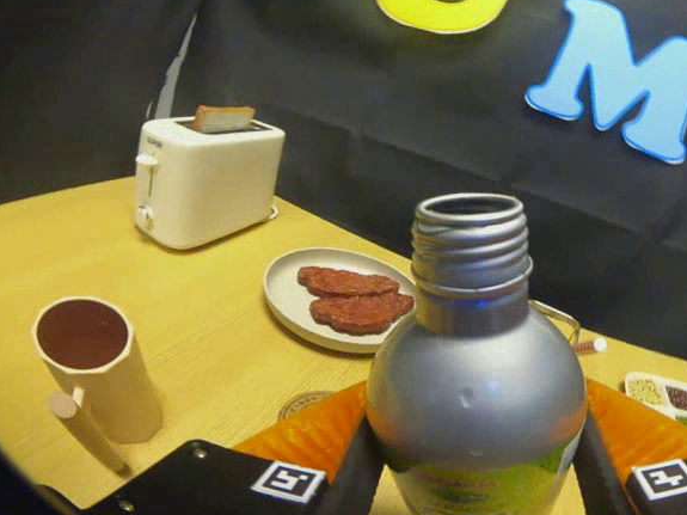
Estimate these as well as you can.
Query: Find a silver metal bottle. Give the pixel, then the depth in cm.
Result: (473, 376), 9 cm
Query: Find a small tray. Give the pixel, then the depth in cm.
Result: (679, 400), 32 cm
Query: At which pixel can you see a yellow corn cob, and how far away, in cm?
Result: I can't spot any yellow corn cob.
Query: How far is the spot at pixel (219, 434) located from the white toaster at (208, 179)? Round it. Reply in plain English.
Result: They're about 35 cm apart.
